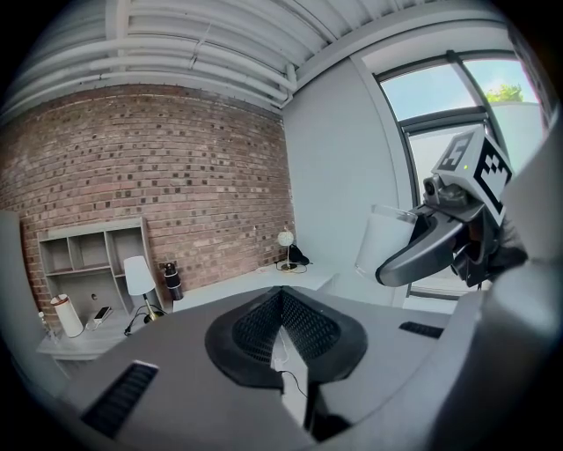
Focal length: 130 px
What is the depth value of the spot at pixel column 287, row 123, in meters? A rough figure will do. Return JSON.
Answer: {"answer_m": 1.41}
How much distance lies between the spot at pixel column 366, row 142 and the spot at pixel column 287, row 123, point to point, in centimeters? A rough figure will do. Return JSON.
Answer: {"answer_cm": 102}
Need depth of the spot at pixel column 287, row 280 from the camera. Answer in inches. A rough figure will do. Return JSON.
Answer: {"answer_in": 38}
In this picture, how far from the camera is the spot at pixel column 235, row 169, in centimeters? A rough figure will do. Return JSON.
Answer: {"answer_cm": 108}
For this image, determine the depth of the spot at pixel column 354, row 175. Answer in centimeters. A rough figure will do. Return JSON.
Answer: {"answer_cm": 95}
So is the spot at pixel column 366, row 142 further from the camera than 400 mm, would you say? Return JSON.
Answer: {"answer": true}
